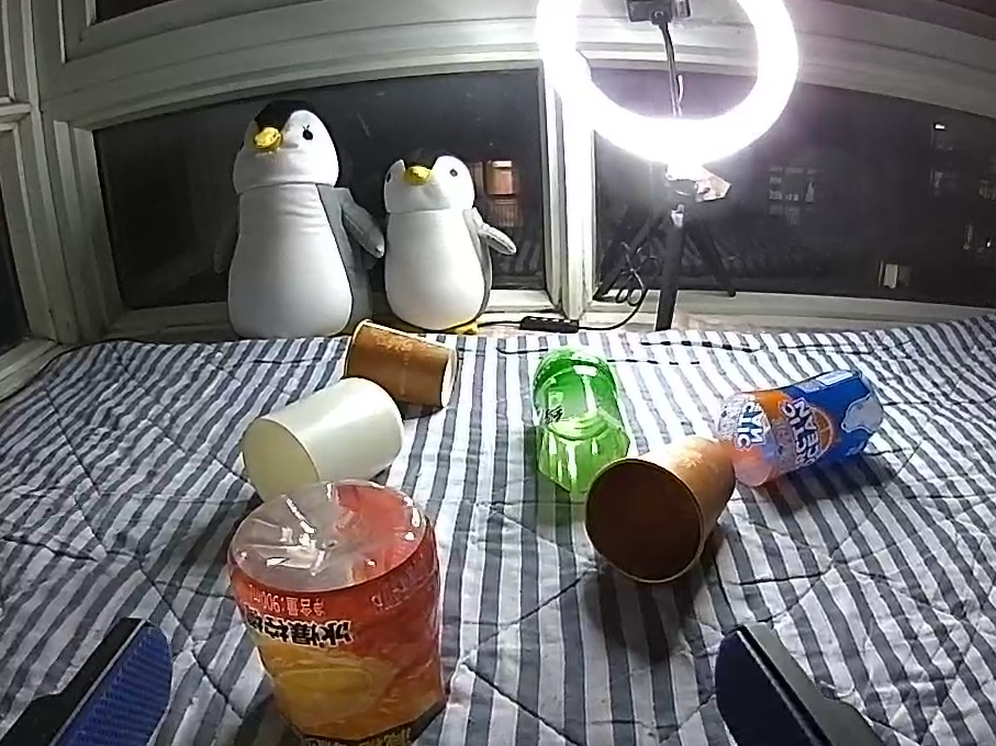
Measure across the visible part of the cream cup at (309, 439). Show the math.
True size ≈ 11.4 cm
Edges: (241, 454), (402, 419)
Size in the image = √((402 - 241)² + (454 - 419)²) = 165 px
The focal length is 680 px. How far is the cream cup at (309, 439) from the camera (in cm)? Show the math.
Distance from the camera = focal length · true size / size in the image = 680 · 11.4 / 165 = 47.0 cm
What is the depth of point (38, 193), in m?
0.81
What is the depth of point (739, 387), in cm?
58.8
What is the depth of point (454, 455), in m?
0.51
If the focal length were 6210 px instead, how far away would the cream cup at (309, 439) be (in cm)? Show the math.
Distance from the camera = focal length · true size / size in the image = 6210 · 11.4 / 165 = 429.1 cm
